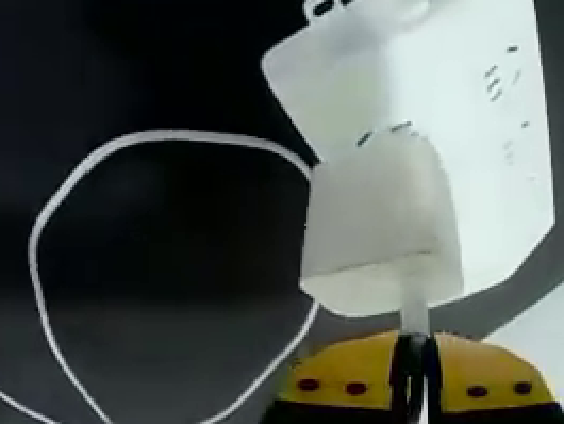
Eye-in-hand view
range offset the spot at (252, 229) behind the spot at (54, 152) ... 6 cm
the spot at (296, 337) distance from viewpoint ... 31 cm
the spot at (47, 75) or the spot at (128, 316) in front ... The spot at (47, 75)
